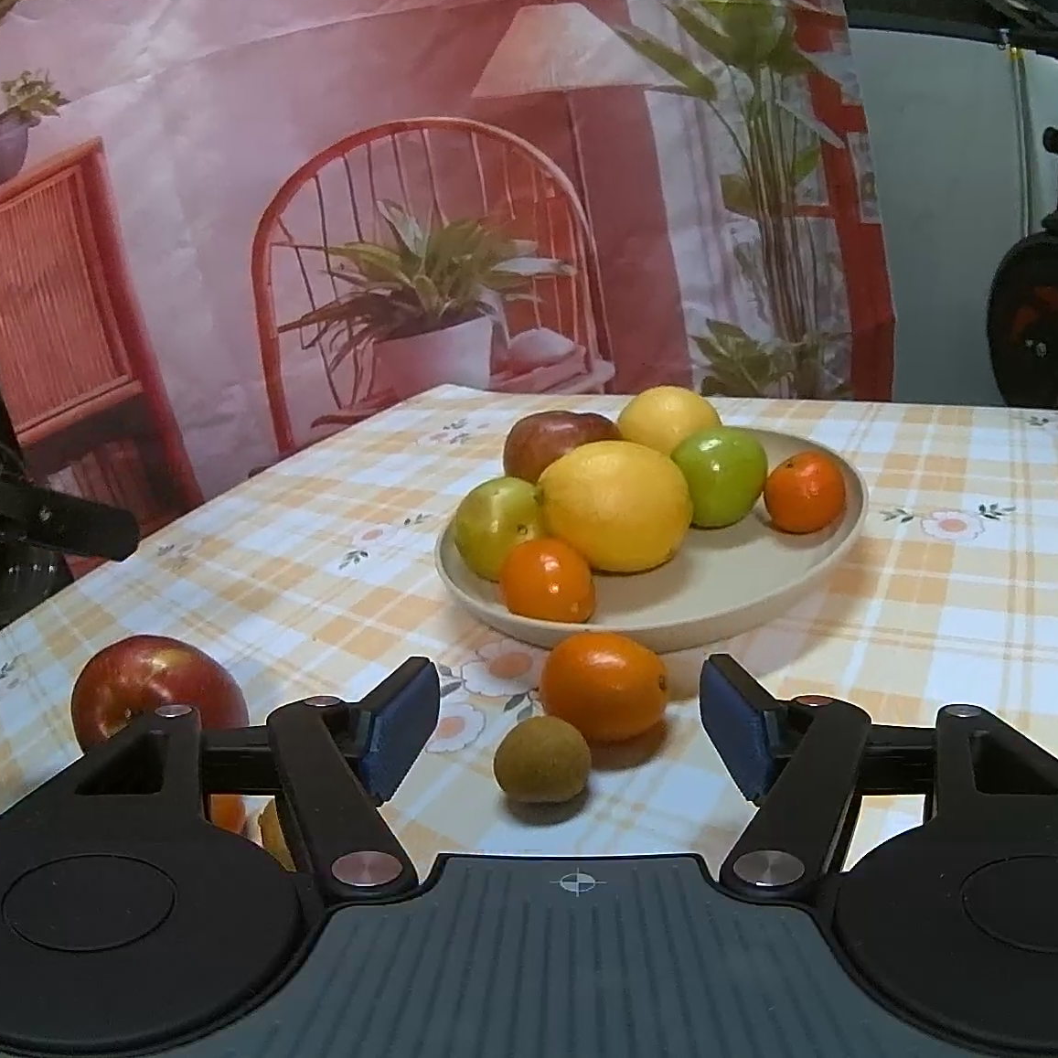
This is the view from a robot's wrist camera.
(1) If you covered the right half of this photo with your hand, would most of the plate at (x=730, y=581) still be visible?
Solution: No.
(2) If you rotated this photo by 180 degrees, would the dark red apple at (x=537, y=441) be the lower of the two, compared with the small orange at (x=603, y=684)?
Solution: Yes.
